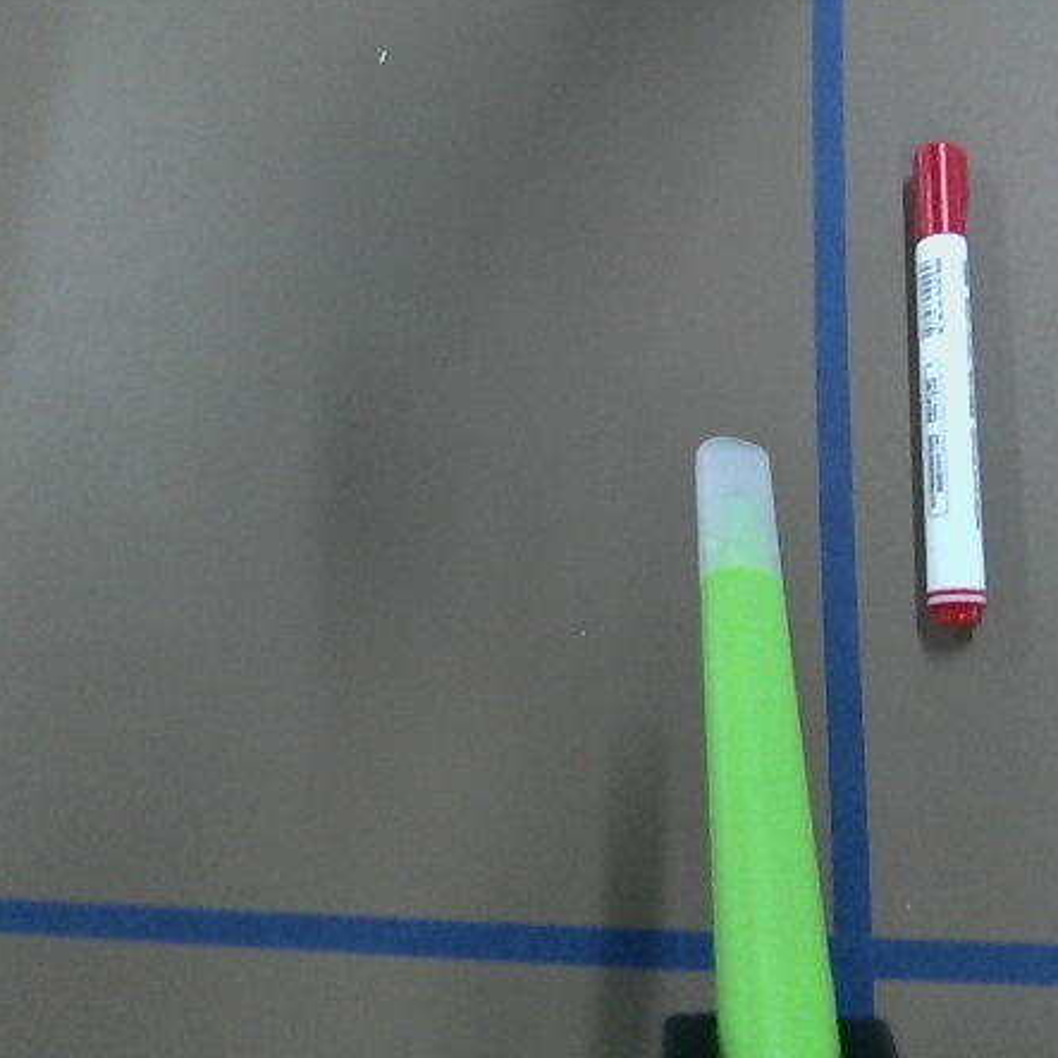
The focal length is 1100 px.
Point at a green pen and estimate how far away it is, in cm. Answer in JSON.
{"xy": [767, 903], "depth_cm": 16.1}
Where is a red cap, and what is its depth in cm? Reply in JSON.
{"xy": [944, 161], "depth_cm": 33.5}
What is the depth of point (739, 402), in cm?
34.0
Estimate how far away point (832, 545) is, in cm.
32.3
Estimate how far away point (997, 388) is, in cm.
32.6
